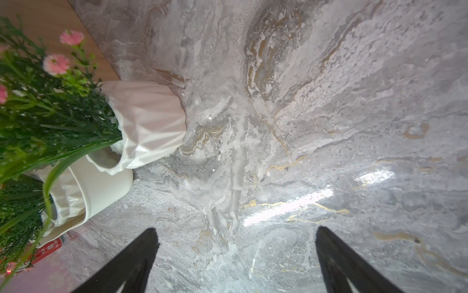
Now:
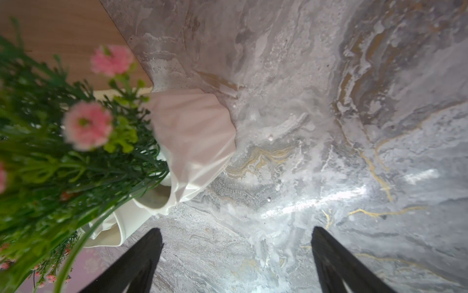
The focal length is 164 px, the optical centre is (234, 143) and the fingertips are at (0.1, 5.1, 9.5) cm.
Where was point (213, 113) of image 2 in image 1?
[163, 97]
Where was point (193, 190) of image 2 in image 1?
[144, 153]
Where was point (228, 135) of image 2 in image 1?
[177, 116]
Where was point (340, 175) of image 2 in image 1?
[257, 140]
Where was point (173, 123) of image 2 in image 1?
[126, 98]
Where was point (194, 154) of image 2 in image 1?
[143, 122]
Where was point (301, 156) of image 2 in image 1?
[231, 129]
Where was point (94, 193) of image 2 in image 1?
[60, 134]
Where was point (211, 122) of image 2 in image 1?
[161, 103]
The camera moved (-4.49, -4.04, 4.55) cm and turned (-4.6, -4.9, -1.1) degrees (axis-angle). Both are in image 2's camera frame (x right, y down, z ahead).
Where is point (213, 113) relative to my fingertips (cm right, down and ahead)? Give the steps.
Match in image 1: (163, 97)
Lens distortion: small
Corrected for the turn = (163, 97) rotated by (4.6, 4.9, 1.1) degrees = (179, 83)
Parallax in x = 179 - 213 = -34 px
Pixels from centre = 179 - 234 = -55 px
Depth = (focal length × move right - pixels from centre × move ahead) / parallax = (164 × (-4.49) - (-55) × 4.55) / (-34) = (-736.36 - (-250.25)) / (-34) = -486.11 / (-34) = 14.3 cm
Right of the camera ≈ -1.8 cm
Down from the camera ≈ -2.4 cm
From the fingertips = (right, down, depth) - fingertips = (-1.8, -2.4, 14.3) - (0.1, 5.1, 9.5) = (-1.9, -7.5, 4.8) cm
Between the fingers? no
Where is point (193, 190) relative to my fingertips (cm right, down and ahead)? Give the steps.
Match in image 1: (144, 153)
Lens distortion: small
Corrected for the turn = (144, 153) rotated by (4.6, 4.9, 1.1) degrees = (162, 138)
Parallax in y = 138 - 190 = -52 px
Pixels from centre = 138 - 143 = -5 px
Depth = (focal length × move down - pixels from centre × move ahead) / parallax = (164 × (-4.04) - (-5) × 4.55) / (-52) = (-662.56 - (-22.75)) / (-52) = -639.81 / (-52) = 12.3 cm
Right of the camera ≈ -3.0 cm
Down from the camera ≈ 3.3 cm
From the fingertips = (right, down, depth) - fingertips = (-3.0, 3.3, 12.3) - (0.1, 5.1, 9.5) = (-3.1, -1.8, 2.8) cm
Between the fingers? no
